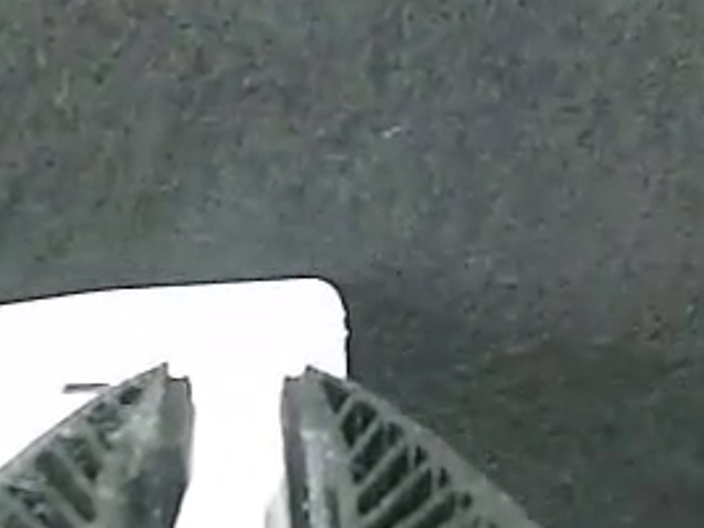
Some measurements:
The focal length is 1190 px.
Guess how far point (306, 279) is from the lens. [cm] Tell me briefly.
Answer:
Seen from the camera, point (306, 279) lies at a depth of 15.8 centimetres.
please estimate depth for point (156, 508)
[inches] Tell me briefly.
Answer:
The camera sees point (156, 508) at a depth of 4.5 inches.
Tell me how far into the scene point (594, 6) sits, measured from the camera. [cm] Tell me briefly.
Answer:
Point (594, 6) appears at a camera distance of 15.4 centimetres.
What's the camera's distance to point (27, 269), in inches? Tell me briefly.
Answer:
Measured from the camera, point (27, 269) is 6.3 inches away.
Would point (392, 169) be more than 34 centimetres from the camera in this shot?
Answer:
no
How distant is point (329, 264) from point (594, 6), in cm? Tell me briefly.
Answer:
The estimated distance from point (329, 264) to point (594, 6) is 4.8 centimetres.
